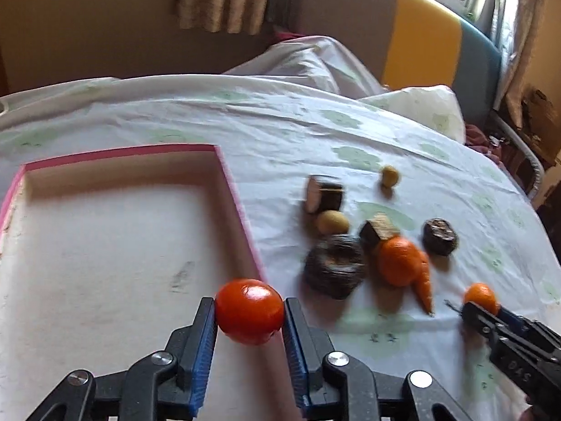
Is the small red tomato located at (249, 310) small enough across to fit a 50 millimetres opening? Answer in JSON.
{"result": true}

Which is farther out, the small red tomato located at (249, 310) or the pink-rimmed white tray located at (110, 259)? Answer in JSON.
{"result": "pink-rimmed white tray"}

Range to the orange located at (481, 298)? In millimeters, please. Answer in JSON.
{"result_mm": 176}

